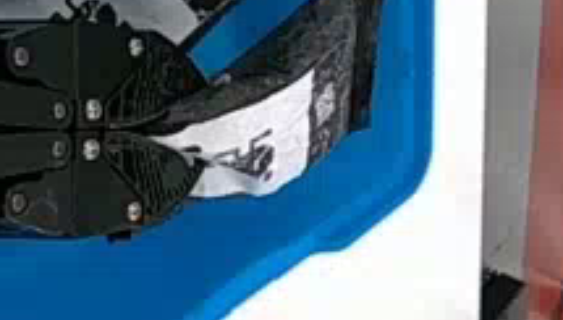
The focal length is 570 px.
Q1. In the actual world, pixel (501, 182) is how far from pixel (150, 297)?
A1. About 7.8 feet, straight-line.

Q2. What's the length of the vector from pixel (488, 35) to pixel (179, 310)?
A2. Just about 6.4 feet.

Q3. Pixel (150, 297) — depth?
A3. Approximately 0.8 feet.

